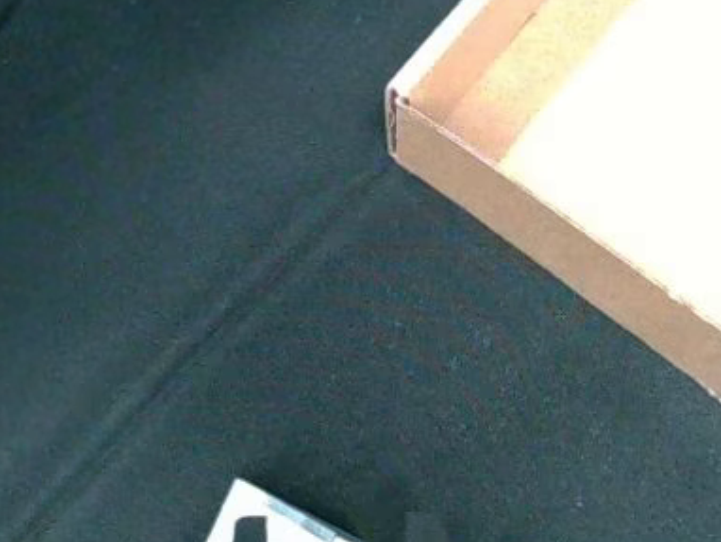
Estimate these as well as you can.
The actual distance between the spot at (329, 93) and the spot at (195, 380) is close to 10 centimetres.
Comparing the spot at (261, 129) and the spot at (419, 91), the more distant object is the spot at (261, 129).
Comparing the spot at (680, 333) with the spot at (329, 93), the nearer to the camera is the spot at (680, 333).
